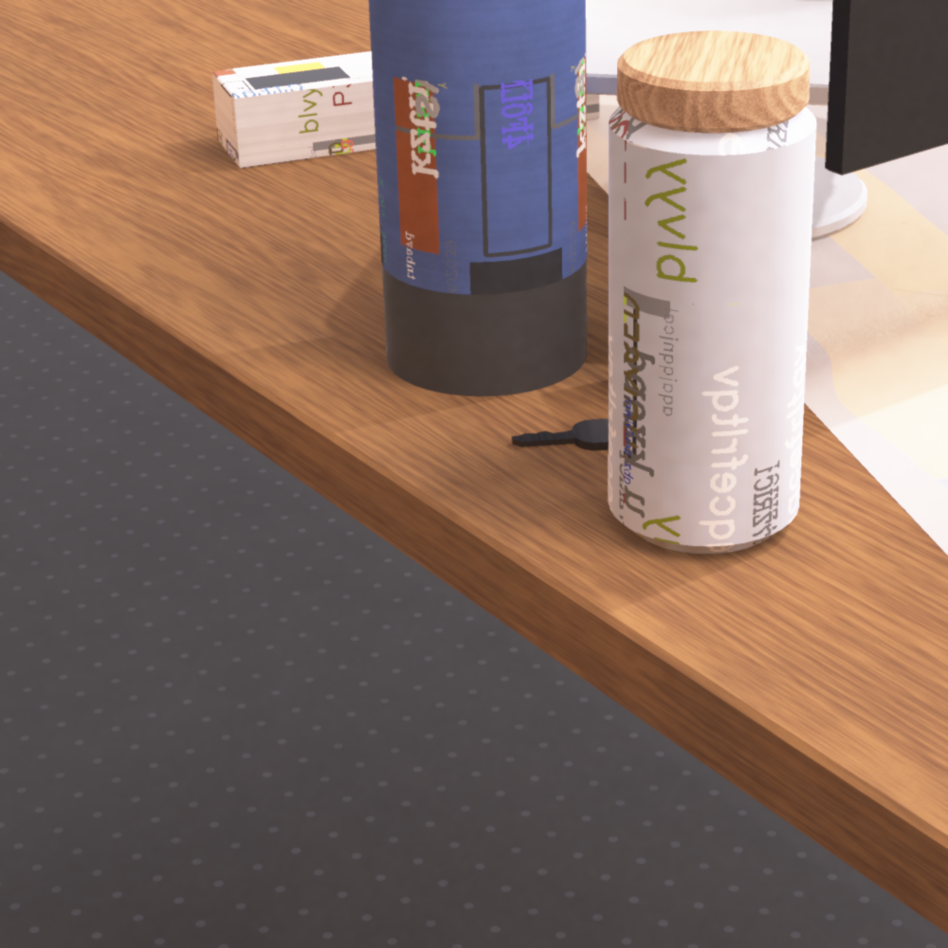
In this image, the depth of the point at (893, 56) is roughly 72 centimetres.
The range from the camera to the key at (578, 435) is 77 centimetres.
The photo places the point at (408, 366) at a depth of 81 centimetres.
